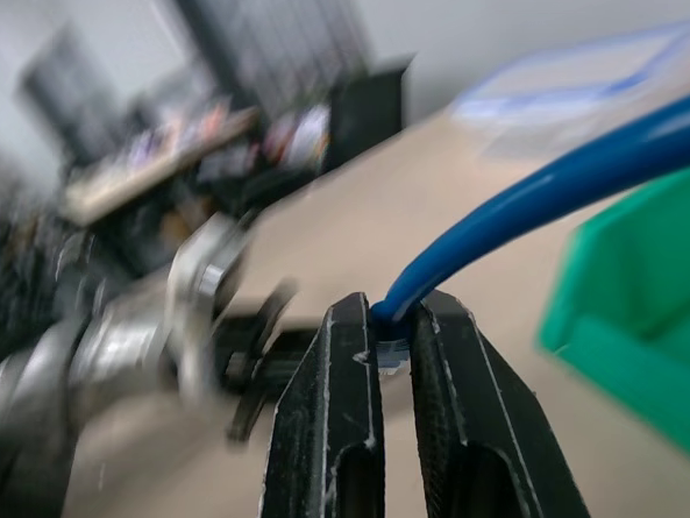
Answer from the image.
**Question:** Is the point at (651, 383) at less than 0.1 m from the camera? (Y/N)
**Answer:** N.

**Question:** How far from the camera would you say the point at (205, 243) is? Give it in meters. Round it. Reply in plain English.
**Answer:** It's roughly 0.24 m from the lens.

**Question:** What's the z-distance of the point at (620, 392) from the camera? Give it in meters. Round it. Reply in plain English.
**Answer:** Roughly 0.19 m.

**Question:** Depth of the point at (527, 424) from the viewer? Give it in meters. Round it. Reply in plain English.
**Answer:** It's 0.06 m away.

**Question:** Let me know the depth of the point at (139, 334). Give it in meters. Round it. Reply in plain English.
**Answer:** Looks like 0.27 m.

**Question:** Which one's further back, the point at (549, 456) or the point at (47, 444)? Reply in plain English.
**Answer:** The point at (47, 444), it's more distant.

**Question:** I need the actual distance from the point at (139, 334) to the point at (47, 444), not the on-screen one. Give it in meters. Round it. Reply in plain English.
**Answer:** Estimated: 0.09 m.

